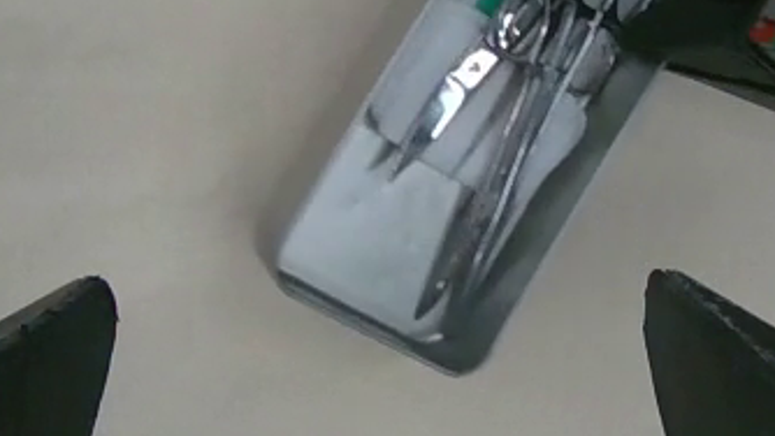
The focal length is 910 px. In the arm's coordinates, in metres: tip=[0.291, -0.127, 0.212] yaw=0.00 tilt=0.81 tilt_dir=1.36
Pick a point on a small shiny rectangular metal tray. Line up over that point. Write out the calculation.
Small shiny rectangular metal tray: pixel (356, 251)
Spot straight below the gripper: (290, 172)
Error right in the image ≈ 0.023 m
Error up in the image ≈ -0.029 m
Image right, in the arm's axes = (cos(yaw), sin(yaw)) = (cos(0.00), sin(0.00)) = (1.000, 0.000)
Image up, in the arm's axes = (-sin(yaw), cos(yaw)) = (0.000, 1.000)
Move = error right · image right + error up · image up = 0.023 · (1.000, 0.000) + (-0.029) · (0.000, 1.000) = (0.023, -0.029) m
Target = tip + move = (0.291, -0.127) + (0.023, -0.029) = (0.314, -0.156) m
Length of the move = √(0.023² + (-0.029)²) = 0.037 m
Lined up to begin with (within 0.02 m)? 0.037 ≥ 0.02, so no
